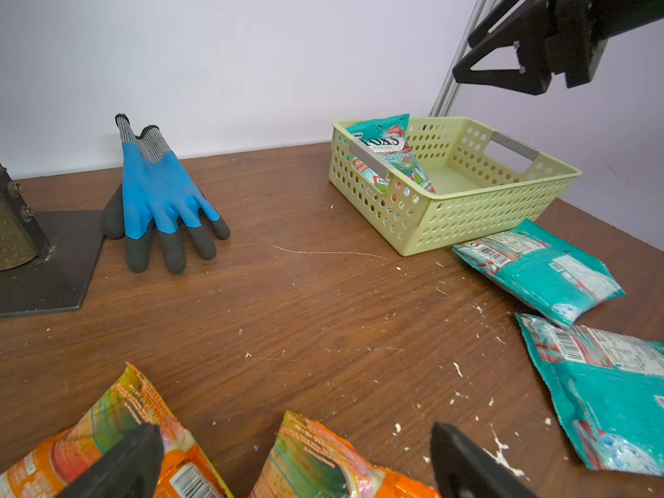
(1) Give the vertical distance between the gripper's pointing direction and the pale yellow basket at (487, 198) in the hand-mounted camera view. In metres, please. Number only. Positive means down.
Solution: -0.013
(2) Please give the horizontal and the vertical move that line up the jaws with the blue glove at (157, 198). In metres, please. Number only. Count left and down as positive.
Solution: 0.156, -0.012
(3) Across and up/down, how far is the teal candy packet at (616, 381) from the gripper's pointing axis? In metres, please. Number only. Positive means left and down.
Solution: -0.276, 0.096
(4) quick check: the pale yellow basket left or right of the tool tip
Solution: right
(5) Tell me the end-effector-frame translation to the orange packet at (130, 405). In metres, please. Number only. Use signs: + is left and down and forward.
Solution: 0.105, 0.067, 0.063
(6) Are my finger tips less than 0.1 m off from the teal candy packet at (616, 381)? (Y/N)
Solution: N
